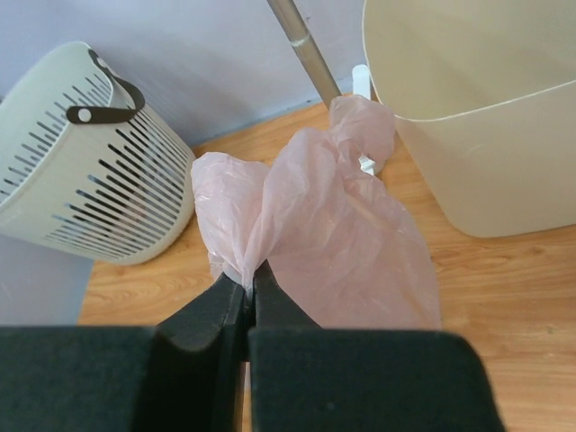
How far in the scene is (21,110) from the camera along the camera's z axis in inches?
27.94

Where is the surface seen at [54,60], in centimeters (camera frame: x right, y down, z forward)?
(-42.1, -28.0, 66.8)

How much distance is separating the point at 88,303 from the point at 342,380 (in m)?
0.911

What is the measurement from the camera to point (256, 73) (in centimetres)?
70.4

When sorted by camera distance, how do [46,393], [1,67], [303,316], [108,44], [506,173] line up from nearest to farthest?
[46,393]
[303,316]
[506,173]
[108,44]
[1,67]

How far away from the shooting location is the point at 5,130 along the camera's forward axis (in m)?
0.705

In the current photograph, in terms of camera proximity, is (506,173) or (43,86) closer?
(506,173)

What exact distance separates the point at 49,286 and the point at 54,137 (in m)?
0.322

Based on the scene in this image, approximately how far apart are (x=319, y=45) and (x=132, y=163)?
363 millimetres

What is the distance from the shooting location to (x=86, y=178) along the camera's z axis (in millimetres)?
544

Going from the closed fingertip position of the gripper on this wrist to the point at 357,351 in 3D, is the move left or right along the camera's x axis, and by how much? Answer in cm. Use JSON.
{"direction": "right", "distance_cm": 2.0}

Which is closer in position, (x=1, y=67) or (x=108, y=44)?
(x=108, y=44)

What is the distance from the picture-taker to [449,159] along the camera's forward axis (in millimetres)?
321

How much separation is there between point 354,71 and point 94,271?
2.271ft

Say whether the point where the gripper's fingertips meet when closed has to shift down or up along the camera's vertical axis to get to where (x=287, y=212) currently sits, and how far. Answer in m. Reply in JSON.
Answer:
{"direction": "up", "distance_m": 0.020}

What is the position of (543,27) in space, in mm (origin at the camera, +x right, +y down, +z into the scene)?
(265, -196, 412)

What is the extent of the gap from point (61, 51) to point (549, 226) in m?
0.778

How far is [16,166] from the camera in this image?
0.724 metres

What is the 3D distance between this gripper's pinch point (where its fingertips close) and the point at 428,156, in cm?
23.4

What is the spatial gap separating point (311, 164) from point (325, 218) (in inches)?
0.94

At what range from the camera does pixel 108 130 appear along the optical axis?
54.5 centimetres

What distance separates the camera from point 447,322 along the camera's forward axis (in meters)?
0.462

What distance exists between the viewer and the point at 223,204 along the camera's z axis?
0.456ft

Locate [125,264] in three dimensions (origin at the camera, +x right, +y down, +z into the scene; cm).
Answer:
(-32.2, 9.6, 74.9)

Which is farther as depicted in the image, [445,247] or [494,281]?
[445,247]

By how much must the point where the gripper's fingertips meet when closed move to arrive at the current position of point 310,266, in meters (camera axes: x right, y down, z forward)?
(0.024, 0.003, 0.014)

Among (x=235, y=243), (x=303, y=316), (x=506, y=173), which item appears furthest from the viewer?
(x=506, y=173)
